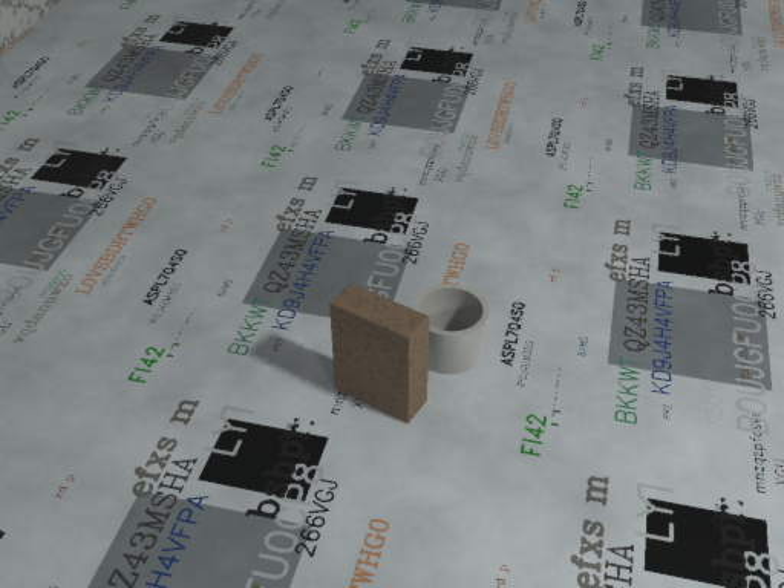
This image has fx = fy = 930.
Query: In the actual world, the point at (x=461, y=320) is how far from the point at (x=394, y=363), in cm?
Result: 10
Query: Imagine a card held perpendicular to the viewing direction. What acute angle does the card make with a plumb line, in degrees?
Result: 42
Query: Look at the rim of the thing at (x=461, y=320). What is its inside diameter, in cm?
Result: 4
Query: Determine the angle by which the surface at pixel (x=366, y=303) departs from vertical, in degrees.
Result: 90
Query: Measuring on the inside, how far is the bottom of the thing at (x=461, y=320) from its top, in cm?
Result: 4
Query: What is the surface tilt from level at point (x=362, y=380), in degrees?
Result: 90
